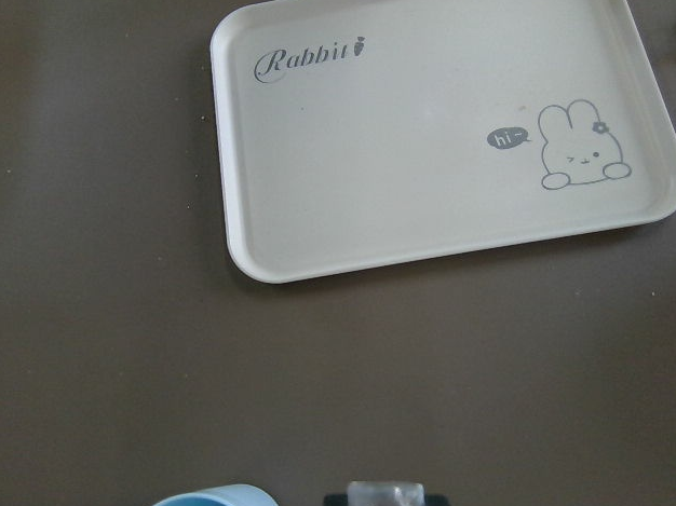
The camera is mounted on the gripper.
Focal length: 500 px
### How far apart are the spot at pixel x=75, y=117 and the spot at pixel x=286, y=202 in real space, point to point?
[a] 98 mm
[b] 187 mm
[b] 187 mm

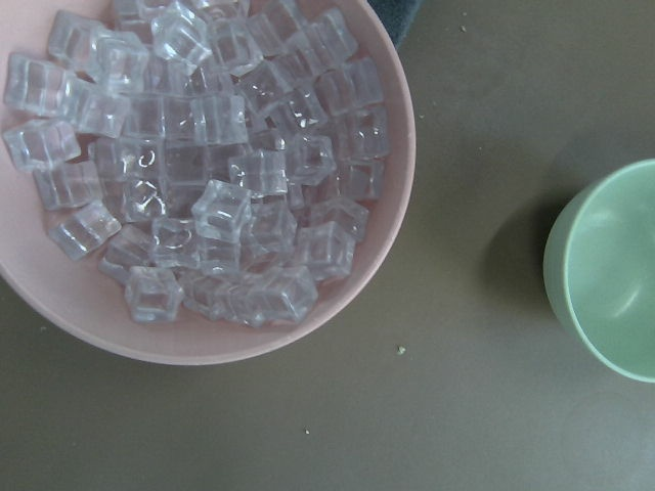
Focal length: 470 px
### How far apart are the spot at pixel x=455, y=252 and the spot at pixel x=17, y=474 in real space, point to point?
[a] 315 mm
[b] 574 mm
[a] 315 mm

